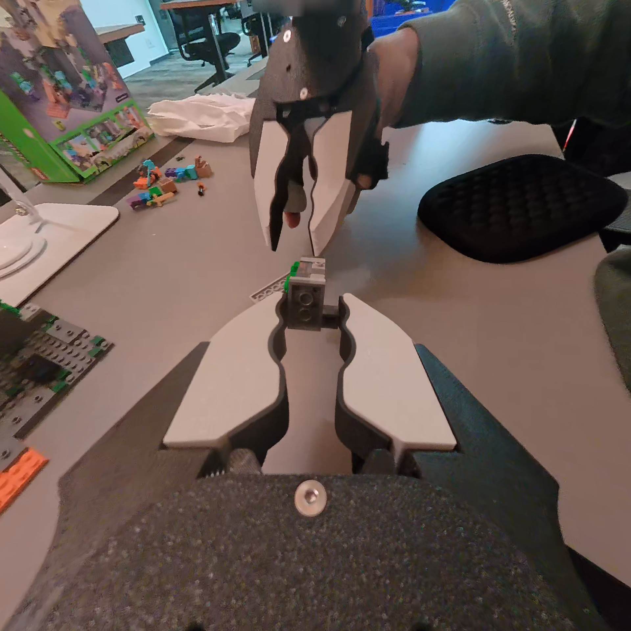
Prompt: Which is the far one, the point at (537, 110) or the point at (545, 422)?
A. the point at (545, 422)
B. the point at (537, 110)
Response: B

Prompt: What distance is the point at (213, 187) from the camera at?
A. 182 mm
B. 89 mm
C. 373 mm
Response: C

Prompt: how far between the point at (213, 187) and the point at (36, 571)
A. 556 mm
B. 393 mm
Response: B

Prompt: whether the point at (36, 571) is farther from the viewer than the point at (161, 162)
A. No
B. Yes
Response: A

Prompt: camera to the point at (385, 283) distance pls
A. 697 mm
B. 138 mm
C. 407 mm
D. 237 mm
Response: D

Prompt: What depth does the camera see the point at (46, 523) at?
A. 73 mm
B. 320 mm
C. 152 mm
D. 34 mm
Response: C

Prompt: If I drew a straight line from the point at (46, 523) to the point at (161, 162), how long would it be?
A. 2244 mm
B. 4834 mm
C. 484 mm
D. 1042 mm
Response: C

